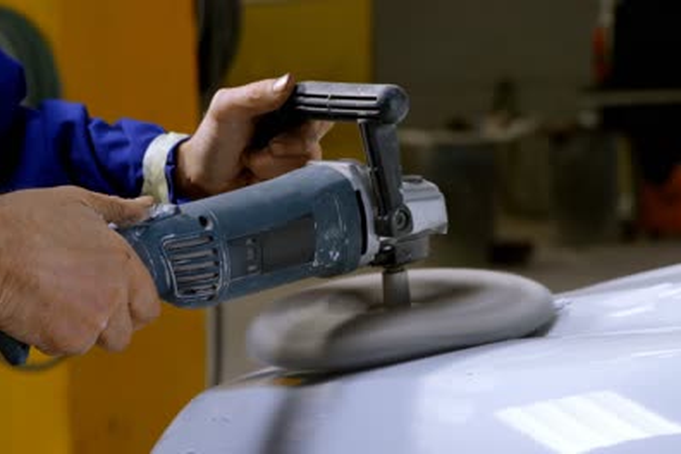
Between the top handle grip seen at x=372, y=129 and the white cuff seen at x=159, y=165, the nearer to the camera turns out to be the top handle grip.
The top handle grip seen at x=372, y=129 measures 10.4 centimetres across.
The true length of the grey polishing disc, not its pixel size, is 18.6 centimetres.
The grey polishing disc lies at roughly 91.8 centimetres from the camera.
